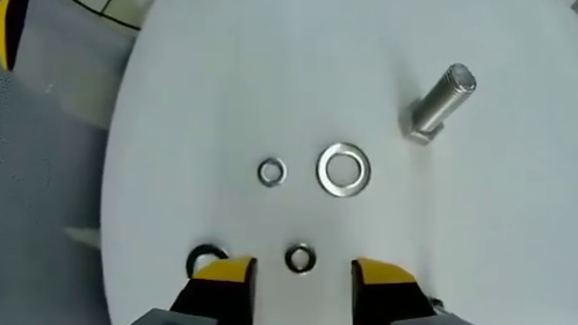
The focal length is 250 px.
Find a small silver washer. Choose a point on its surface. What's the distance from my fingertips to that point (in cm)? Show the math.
Where the fingertips would meet: at (300, 265), depth ~ 12.5 cm
Small silver washer: at (298, 258), depth ~ 14.3 cm
Ahead = object depth - fingertip depth = 14.3 - 12.5 = 1.8 cm
Right of the fingertips ~ 0.0 cm
Down from the fingertips ~ 0.3 cm
Total distance = sqrt(ahead**2 + right**2 + down**2) = sqrt(1.8**2 + 0.0**2 + 0.3**2) = 1.8 cm
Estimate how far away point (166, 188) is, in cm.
15.9
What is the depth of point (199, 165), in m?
0.163
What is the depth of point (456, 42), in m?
0.190
